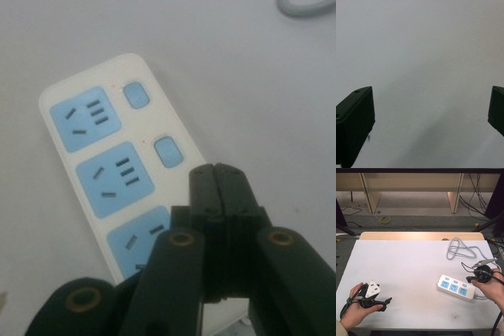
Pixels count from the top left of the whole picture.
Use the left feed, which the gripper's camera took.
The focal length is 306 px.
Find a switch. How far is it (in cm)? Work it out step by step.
Location: (168, 151)
Edge pixels: (161, 138), (175, 165)
Span in the image = sqrt((175 - 161)**2 + (165 - 138)**2) = 30 px
Actual span ~ 1.8 cm
Distance = focal length * actual span / span in the image = 306 * 1.8 / 30 = 18.4 cm
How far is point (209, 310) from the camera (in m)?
0.134
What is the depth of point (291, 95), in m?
0.215
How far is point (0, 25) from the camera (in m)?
0.236
